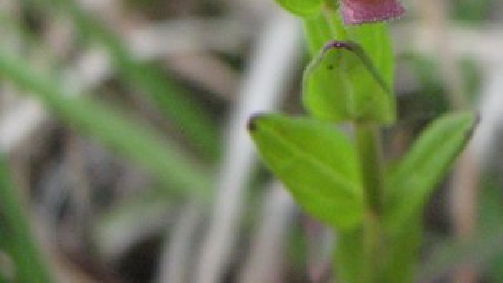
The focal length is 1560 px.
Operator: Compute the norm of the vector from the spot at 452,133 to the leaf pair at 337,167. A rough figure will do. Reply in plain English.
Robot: approx 1 cm
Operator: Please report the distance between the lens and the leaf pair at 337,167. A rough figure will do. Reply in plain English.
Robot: Depth: 15 cm.
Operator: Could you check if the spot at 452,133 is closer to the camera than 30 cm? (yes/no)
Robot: yes
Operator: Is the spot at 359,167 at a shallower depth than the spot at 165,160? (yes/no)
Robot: yes
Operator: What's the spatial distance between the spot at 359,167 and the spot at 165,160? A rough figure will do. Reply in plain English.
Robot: Estimated: 4 cm.
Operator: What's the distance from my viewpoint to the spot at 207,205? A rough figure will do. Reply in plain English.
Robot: That's 18 cm.
